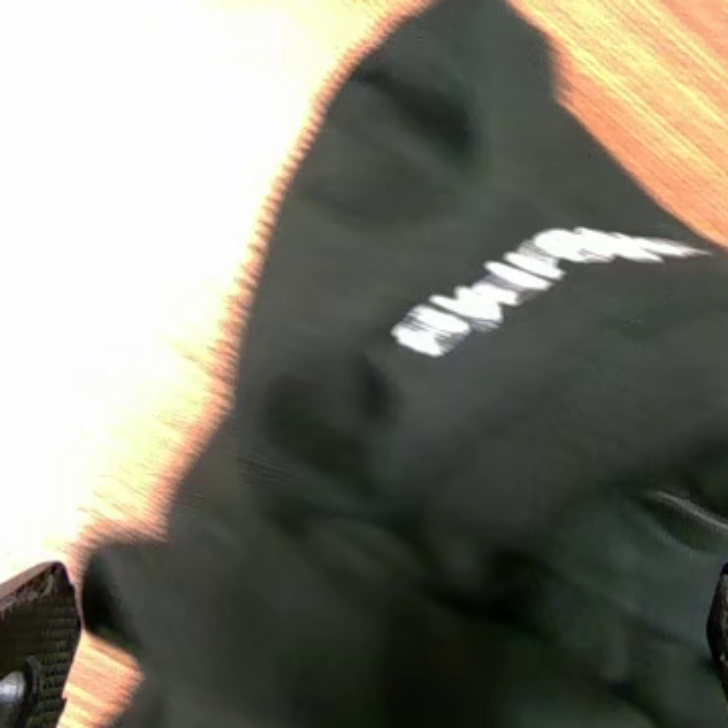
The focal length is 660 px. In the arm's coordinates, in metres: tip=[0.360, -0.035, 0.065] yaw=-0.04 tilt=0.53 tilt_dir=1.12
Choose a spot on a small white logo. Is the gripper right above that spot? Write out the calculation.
Small white logo: at (460, 314)
Spot straight below the gripper: (328, 503)
Offset right in the image: about 0.033 m
Offset up in the image: about 0.049 m
Image right, in the arm's axes = (cos(yaw), sin(yaw)) = (cos(-0.04), sin(-0.04)) = (0.999, -0.040)
Image up, in the arm's axes = (-sin(yaw), cos(yaw)) = (0.040, 0.999)
Move = offset right * image right + offset up * image up = 0.033 * (0.999, -0.040) + 0.049 * (0.040, 0.999) = (0.035, 0.048) m
Target = tip + move = (0.360, -0.035) + (0.035, 0.048) = (0.395, 0.013) m
Length of the move = sqrt(0.035^2 + 0.048^2) = 0.059 m
Lined up (within 0.02 m)? 0.059 >= 0.02, so no
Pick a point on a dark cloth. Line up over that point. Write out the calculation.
Dark cloth: at (464, 516)
Spot straight below the gripper: (328, 503)
Offset right in the image: about 0.036 m
Offset up in the image: about -0.004 m
Image right, in the arm's axes = (cos(yaw), sin(yaw)) = (cos(-0.04), sin(-0.04)) = (0.999, -0.040)
Image up, in the arm's axes = (-sin(yaw), cos(yaw)) = (0.040, 0.999)
Move = offset right * image right + offset up * image up = 0.036 * (0.999, -0.040) + (-0.004) * (0.040, 0.999) = (0.036, -0.005) m
Target = tip + move = (0.360, -0.035) + (0.036, -0.005) = (0.396, -0.040) m
Length of the move = sqrt(0.036^2 + (-0.005)^2) = 0.036 m
Lined up already (within 0.02 m)? 0.036 >= 0.02, so no
